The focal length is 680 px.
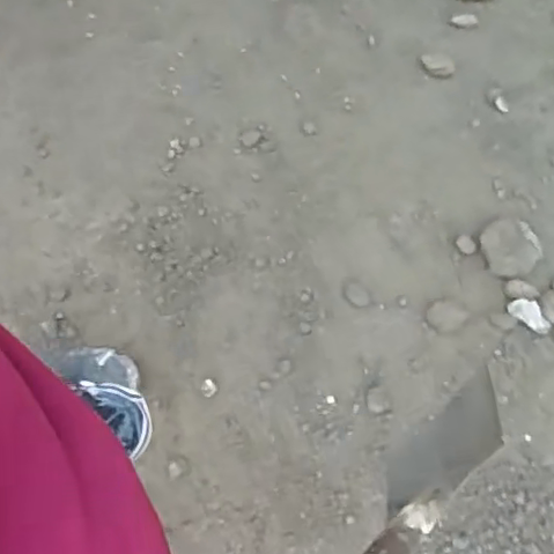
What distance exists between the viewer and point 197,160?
152.9 centimetres

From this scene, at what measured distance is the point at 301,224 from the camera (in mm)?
1479

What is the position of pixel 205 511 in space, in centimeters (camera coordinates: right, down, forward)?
(-13.4, 43.9, 127.2)

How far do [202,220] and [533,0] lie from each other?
106.1 cm

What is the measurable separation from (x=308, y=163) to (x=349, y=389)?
52.0 centimetres

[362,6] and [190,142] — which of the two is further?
[362,6]

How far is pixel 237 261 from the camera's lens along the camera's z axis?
1.438 m

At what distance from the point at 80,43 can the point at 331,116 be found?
670 mm

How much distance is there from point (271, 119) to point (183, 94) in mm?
246

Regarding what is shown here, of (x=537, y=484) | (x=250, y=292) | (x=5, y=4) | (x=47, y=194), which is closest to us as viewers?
(x=537, y=484)

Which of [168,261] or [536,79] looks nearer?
[168,261]

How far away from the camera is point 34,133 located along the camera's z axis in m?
1.638

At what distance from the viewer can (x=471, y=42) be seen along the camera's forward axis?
173.5cm

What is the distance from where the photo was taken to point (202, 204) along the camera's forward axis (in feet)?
4.894

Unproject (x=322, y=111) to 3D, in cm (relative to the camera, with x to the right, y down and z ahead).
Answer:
(10.3, -38.0, 157.8)

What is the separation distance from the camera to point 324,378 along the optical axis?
1348mm

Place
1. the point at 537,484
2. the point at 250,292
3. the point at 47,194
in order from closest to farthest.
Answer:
the point at 537,484 < the point at 250,292 < the point at 47,194

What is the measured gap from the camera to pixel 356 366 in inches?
53.37

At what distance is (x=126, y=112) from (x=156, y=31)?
22.8 cm

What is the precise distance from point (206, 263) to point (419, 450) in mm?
566

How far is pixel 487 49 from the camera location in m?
1.718

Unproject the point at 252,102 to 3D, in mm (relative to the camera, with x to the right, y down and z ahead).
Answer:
(-56, -403, 1578)
